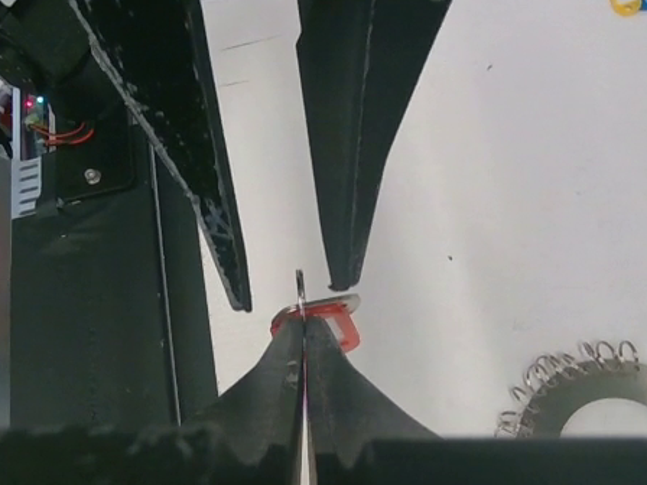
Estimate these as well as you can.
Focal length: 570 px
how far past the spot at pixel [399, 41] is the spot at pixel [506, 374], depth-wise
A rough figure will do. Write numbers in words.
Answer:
Thirty centimetres.
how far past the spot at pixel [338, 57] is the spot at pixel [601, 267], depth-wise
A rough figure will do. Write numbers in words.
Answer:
Thirty-one centimetres.
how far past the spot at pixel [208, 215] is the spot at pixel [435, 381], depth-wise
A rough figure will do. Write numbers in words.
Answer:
Twenty-nine centimetres.
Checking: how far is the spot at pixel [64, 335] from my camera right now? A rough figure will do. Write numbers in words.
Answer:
Forty-four centimetres.
